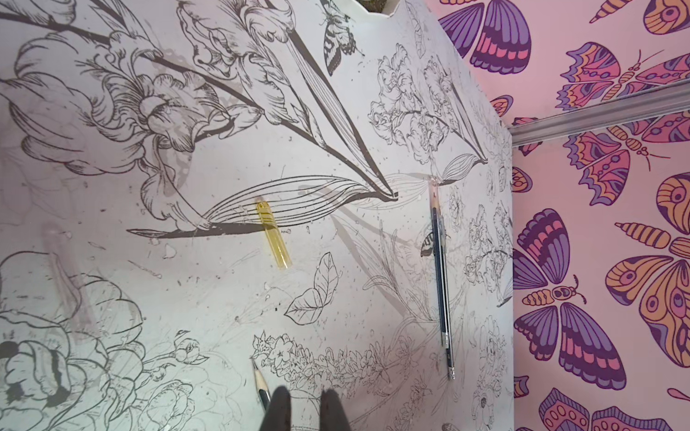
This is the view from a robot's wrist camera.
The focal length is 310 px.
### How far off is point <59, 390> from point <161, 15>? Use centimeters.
19.2 cm

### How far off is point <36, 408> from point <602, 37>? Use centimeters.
77.6 cm

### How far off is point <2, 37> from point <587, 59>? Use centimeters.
76.0 cm

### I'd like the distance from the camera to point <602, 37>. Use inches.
22.1 in

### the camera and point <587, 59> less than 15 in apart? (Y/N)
N

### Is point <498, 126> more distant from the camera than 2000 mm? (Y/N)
N

